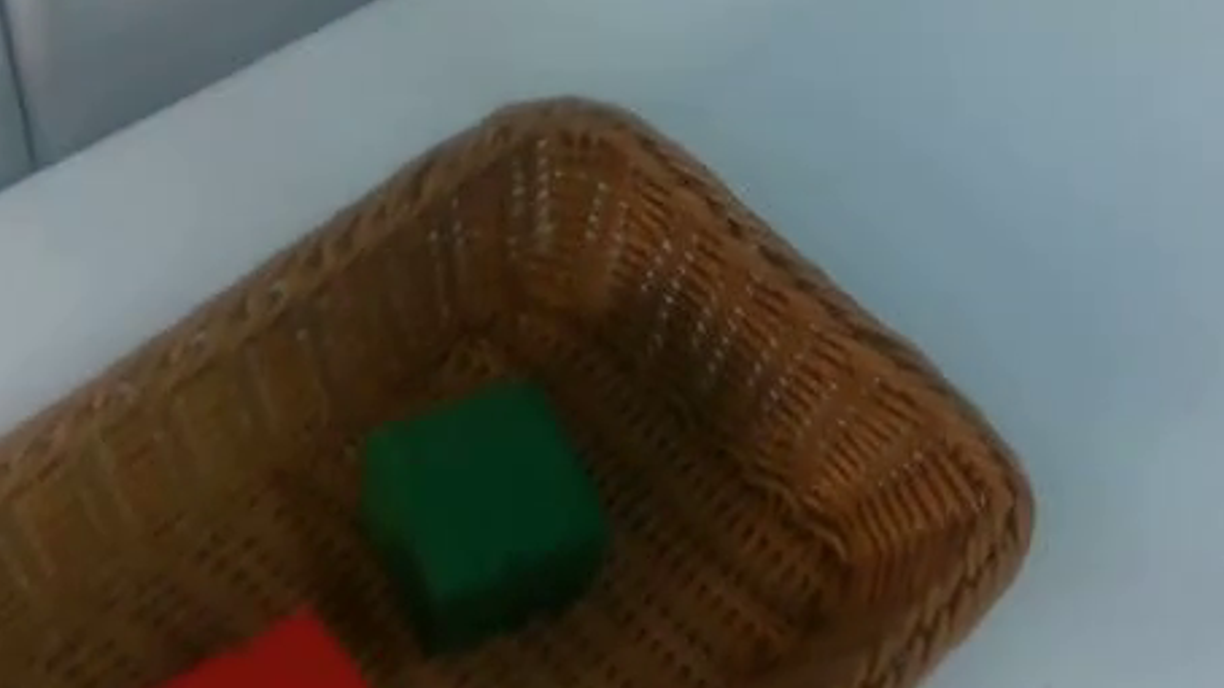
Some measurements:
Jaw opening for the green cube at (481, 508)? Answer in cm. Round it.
6cm
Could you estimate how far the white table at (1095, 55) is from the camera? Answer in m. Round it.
0.62m
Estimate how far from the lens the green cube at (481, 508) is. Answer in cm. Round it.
42cm
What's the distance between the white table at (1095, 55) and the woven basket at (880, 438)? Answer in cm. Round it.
24cm
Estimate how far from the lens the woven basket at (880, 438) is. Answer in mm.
462mm
